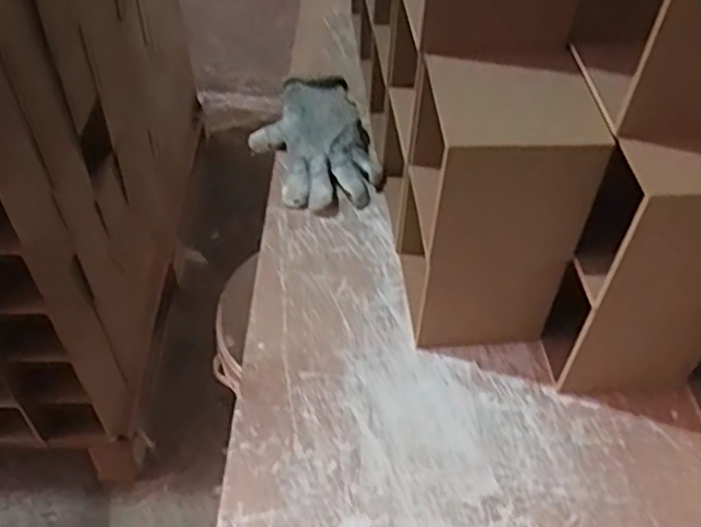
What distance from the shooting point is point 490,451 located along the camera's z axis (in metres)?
0.546

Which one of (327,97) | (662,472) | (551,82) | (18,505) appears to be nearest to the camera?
(551,82)

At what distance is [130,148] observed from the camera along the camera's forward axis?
1233 millimetres

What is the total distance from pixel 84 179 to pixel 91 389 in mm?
322

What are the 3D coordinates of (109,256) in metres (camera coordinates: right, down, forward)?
(-0.420, -0.012, 1.256)

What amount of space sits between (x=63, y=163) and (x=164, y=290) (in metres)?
0.464

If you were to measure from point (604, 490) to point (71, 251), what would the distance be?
0.760 metres

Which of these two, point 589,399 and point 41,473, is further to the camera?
point 41,473

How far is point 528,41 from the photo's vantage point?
0.502 metres

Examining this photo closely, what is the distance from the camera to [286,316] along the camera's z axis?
628 millimetres

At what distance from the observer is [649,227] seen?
443 millimetres

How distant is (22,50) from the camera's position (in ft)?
2.635

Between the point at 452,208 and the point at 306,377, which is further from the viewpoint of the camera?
the point at 306,377

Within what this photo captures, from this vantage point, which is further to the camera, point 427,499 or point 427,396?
point 427,396

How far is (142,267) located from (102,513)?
1.447 feet

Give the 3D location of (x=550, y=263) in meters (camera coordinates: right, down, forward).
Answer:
(0.150, 0.000, 0.541)

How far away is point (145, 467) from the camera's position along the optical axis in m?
1.303

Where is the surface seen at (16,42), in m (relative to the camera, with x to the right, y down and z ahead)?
(-0.361, -0.239, 0.778)

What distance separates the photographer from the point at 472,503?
520 mm

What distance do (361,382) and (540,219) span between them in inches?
7.76

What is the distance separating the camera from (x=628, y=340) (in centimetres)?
53.3

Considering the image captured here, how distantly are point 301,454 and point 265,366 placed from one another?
0.089 m

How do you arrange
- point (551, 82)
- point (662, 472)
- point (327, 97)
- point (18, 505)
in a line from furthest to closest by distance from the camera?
point (18, 505) > point (327, 97) > point (662, 472) > point (551, 82)
